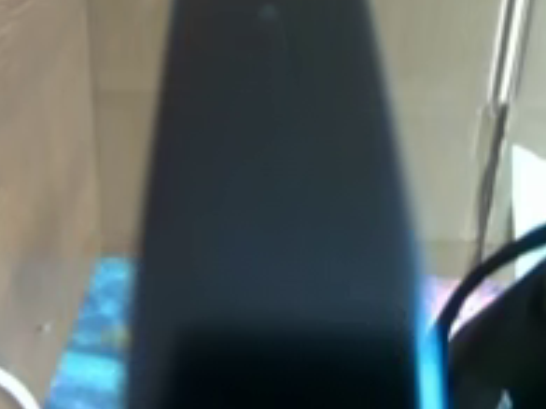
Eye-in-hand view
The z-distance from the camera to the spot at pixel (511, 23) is 94.7cm.
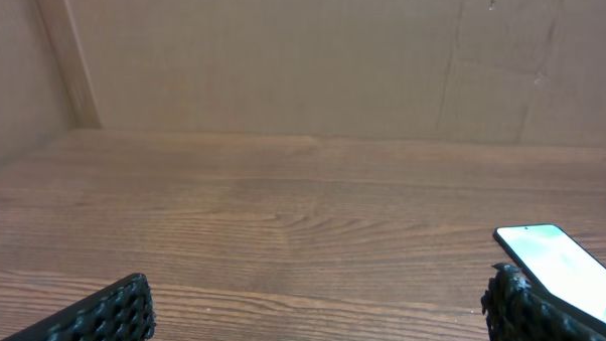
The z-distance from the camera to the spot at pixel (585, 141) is 56.8cm.
